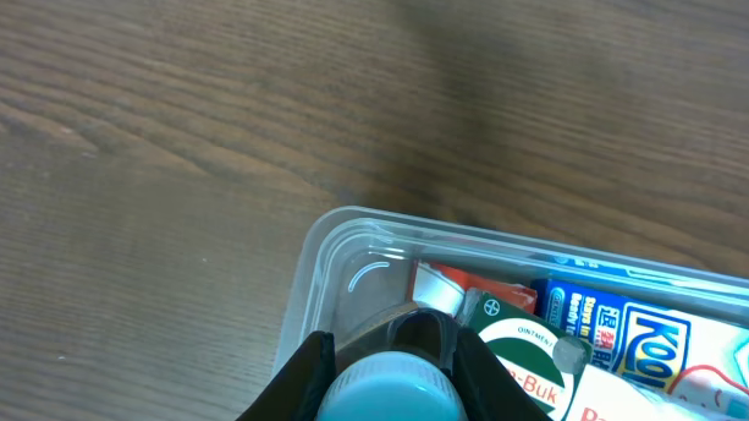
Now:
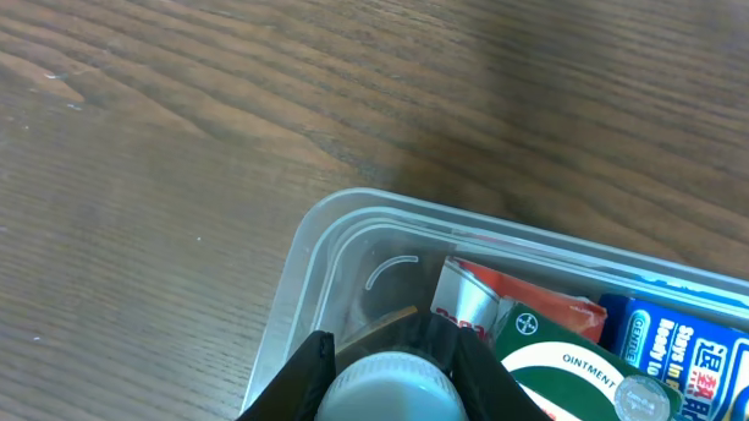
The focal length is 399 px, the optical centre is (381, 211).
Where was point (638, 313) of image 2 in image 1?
[556, 290]
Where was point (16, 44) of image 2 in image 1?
[34, 104]
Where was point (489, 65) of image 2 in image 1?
[434, 109]
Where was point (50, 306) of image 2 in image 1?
[73, 328]
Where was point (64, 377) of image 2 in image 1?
[88, 390]
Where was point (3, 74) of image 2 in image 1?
[23, 130]
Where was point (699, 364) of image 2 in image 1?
[601, 324]
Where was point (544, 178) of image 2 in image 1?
[483, 194]
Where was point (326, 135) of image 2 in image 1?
[309, 169]
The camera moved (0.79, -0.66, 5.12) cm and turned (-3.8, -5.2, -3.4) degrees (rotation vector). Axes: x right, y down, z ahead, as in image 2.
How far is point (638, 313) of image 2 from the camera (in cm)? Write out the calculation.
Match in image 1: (556, 290)
Lens distortion: small
Without the rotation = (556, 290) rotated by (3.8, 5.2, 3.4) degrees = (594, 277)
Shift in x = 594 - 638 = -44 px
Pixels from centre = 594 - 381 = 213 px
Depth = (focal length × move right - pixels from centre × move ahead) / shift = (399 × 0.79 - 213 × 5.12) / (-44) = (315.21 - 1090.56) / (-44) = -775.35 / (-44) = 17.6 cm
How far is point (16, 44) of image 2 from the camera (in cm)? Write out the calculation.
Match in image 1: (34, 104)
Lens distortion: small
Without the rotation = (34, 104) rotated by (3.8, 5.2, 3.4) degrees = (94, 65)
Shift in x = 94 - 16 = 78 px
Pixels from centre = 94 - 381 = -287 px
Depth = (focal length × move right - pixels from centre × move ahead) / shift = (399 × 0.79 - (-287) × 5.12) / 78 = (315.21 - (-1469.44)) / 78 = 1784.65 / 78 = 22.9 cm
